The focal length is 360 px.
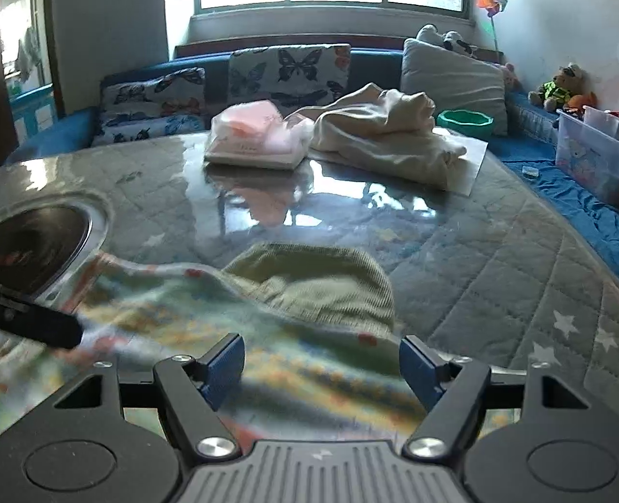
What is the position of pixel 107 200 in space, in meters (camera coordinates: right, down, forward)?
(-0.236, -0.059, 0.370)

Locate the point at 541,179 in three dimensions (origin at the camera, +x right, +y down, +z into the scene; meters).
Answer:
(0.861, -0.273, 1.121)

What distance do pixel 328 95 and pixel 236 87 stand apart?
1.523 ft

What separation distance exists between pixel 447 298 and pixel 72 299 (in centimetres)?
25.4

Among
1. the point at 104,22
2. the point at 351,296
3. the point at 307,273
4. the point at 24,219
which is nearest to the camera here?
the point at 351,296

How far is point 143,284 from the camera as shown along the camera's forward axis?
0.212m

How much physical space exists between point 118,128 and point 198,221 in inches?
63.61

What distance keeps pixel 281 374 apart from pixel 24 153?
5.449 feet

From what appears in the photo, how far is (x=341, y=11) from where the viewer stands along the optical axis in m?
2.108

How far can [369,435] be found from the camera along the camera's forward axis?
136 mm

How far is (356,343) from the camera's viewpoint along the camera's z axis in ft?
0.572

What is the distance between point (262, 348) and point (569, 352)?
18.9 cm

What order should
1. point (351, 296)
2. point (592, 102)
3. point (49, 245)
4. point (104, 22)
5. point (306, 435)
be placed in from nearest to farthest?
1. point (306, 435)
2. point (351, 296)
3. point (49, 245)
4. point (592, 102)
5. point (104, 22)

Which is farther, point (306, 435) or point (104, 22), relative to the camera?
point (104, 22)

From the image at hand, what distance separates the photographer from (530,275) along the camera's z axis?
0.802 feet

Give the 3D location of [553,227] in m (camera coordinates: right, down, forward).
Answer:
(0.244, -0.025, 0.302)

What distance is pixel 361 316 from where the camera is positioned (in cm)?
18.9

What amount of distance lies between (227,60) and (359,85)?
700mm

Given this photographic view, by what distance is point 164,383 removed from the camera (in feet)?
0.258

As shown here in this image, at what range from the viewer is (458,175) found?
1.286ft

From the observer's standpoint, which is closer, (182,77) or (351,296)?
(351,296)

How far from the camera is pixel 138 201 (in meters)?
0.362

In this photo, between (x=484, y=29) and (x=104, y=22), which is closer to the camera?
(x=104, y=22)
